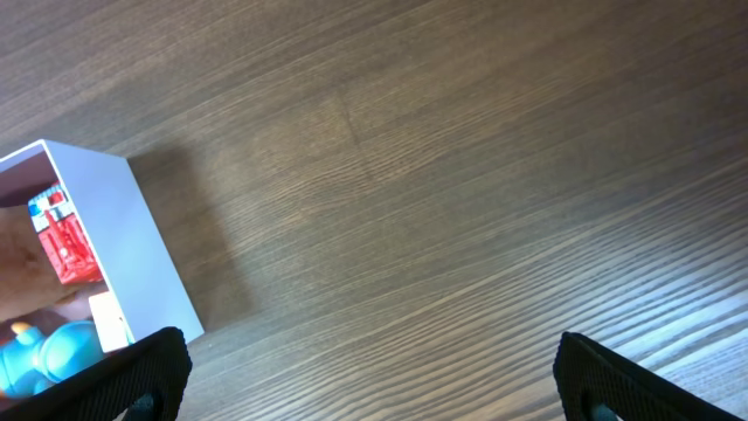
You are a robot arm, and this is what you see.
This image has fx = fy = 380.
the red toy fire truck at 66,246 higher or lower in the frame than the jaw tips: higher
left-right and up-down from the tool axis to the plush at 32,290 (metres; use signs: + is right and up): (-0.281, -0.119)
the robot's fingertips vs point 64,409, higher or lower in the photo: higher
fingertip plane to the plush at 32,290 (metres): 0.181
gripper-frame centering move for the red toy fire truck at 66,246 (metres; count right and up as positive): (-0.246, -0.081)
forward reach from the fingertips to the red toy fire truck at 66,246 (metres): 0.188
